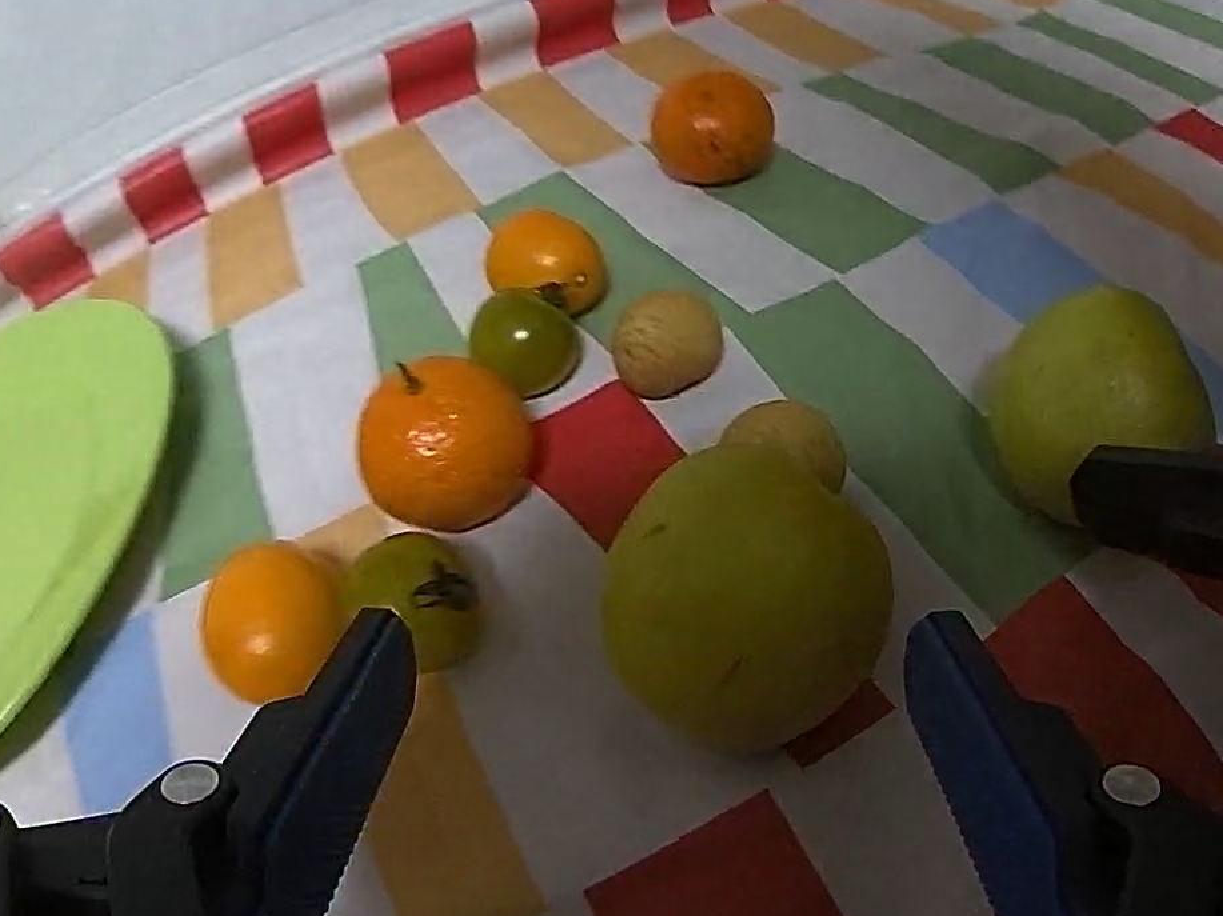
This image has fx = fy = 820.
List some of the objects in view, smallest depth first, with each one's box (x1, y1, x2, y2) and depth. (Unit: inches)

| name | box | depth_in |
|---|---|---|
| large green fruit | [601, 445, 892, 752] | 4.5 |
| large green fruit | [984, 285, 1215, 524] | 5.4 |
| small orange fruit | [200, 541, 344, 705] | 5.7 |
| small orange fruit | [357, 356, 533, 532] | 6.6 |
| small orange fruit | [484, 209, 608, 316] | 8.7 |
| small orange fruit | [650, 71, 775, 185] | 10.1 |

